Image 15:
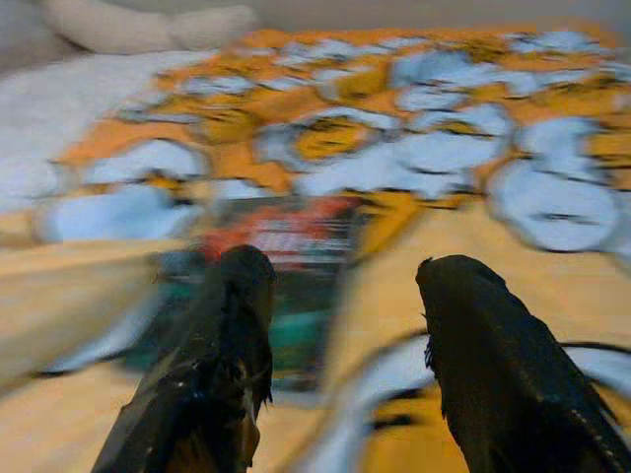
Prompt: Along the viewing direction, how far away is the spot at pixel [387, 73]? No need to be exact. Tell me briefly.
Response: Roughly 27 in from the viewpoint.

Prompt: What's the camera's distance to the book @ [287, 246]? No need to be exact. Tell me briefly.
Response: Looks like 13 in.

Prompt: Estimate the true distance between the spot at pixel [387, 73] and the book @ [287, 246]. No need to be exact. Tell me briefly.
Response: I'd say 19 in.

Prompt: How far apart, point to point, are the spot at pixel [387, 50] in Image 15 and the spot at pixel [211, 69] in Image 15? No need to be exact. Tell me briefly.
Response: Around 16 in.

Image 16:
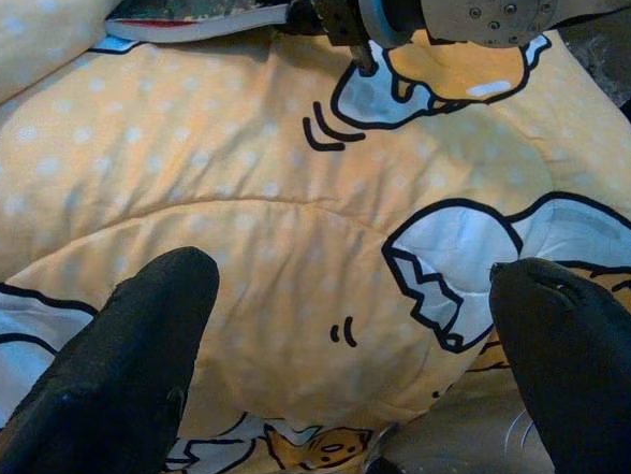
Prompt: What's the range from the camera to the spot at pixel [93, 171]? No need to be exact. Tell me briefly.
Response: About 10 in.

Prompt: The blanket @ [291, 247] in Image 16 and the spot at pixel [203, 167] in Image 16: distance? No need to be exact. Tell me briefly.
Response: Straight line: 3 in.

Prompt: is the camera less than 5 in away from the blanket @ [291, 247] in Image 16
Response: No.

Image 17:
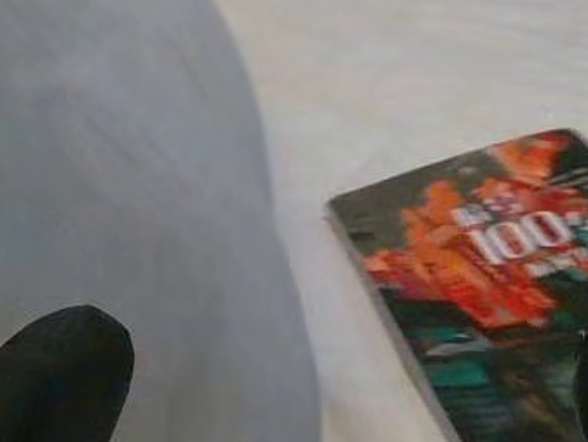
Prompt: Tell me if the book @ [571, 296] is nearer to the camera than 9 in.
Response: No.

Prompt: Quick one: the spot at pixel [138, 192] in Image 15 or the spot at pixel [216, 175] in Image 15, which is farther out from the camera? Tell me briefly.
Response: I think the spot at pixel [216, 175] in Image 15.

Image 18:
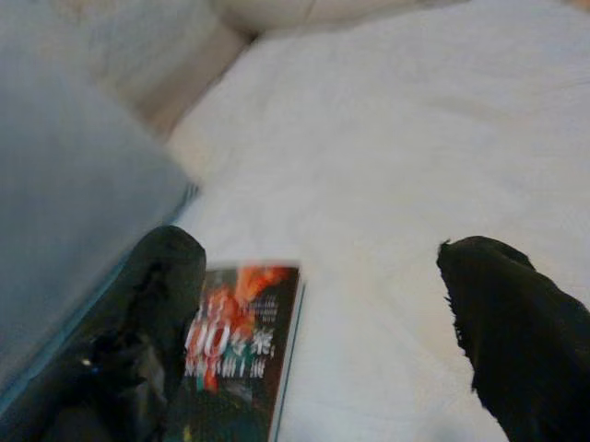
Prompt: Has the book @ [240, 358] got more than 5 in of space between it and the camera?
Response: Yes.

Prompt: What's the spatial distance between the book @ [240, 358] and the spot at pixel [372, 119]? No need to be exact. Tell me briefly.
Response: About 14 in apart.

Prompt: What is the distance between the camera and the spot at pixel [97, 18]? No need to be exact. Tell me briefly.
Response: Close to 21 in.

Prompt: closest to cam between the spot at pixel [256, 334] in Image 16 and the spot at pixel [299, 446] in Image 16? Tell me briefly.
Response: The spot at pixel [256, 334] in Image 16.

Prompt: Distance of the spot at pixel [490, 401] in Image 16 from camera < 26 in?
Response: Yes.

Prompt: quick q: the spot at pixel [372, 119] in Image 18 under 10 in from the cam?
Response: No.

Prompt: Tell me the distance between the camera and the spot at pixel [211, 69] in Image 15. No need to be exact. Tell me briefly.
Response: The depth is 37 in.

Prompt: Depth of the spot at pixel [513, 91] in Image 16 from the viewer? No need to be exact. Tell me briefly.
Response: Around 15 in.

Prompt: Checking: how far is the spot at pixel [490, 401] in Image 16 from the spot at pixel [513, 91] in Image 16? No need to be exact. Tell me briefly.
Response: My estimate is 10 in.

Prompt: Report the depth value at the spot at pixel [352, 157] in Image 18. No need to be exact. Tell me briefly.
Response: That's 17 in.

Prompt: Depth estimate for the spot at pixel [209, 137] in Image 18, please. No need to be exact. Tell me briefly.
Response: Looks like 22 in.

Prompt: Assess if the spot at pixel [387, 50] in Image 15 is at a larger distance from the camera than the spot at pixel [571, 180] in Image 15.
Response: Yes.

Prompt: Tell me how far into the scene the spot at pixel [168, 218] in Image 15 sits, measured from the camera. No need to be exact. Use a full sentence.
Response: The camera is 15 in from the spot at pixel [168, 218] in Image 15.

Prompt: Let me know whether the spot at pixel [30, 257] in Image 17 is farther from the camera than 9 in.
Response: No.

